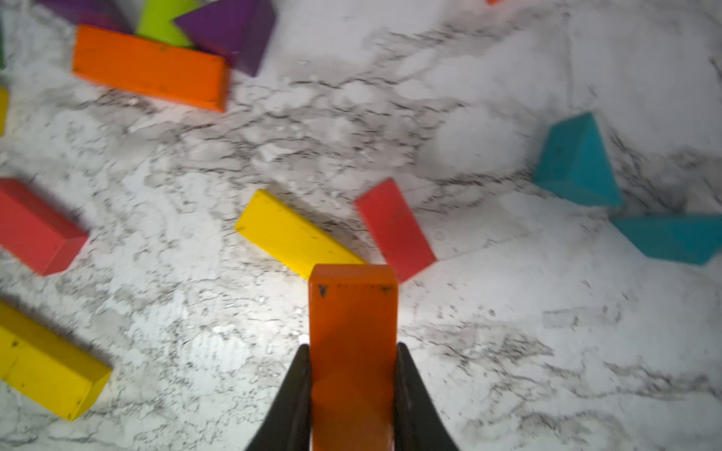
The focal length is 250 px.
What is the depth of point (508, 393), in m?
0.185
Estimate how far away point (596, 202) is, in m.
0.164
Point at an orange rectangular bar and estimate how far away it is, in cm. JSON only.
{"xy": [352, 308], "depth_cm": 7.7}
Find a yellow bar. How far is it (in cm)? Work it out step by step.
Pixel: (292, 237)
Endpoints: (284, 265), (313, 224)
Apparent span = √((313 − 284)² + (265 − 224)²) = 50 px
Physical span ≈ 3.1 cm
Depth = focal length × physical span ÷ apparent span = 250 × 3.1 ÷ 50 = 15.5 cm
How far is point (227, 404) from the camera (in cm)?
18.3
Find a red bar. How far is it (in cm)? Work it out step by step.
Pixel: (395, 229)
Endpoints: (371, 188), (419, 272)
Apparent span = √((419 − 371)² + (272 − 188)²) = 97 px
Physical span ≈ 6.0 cm
Depth = focal length × physical span ÷ apparent span = 250 × 6.0 ÷ 97 = 15.5 cm
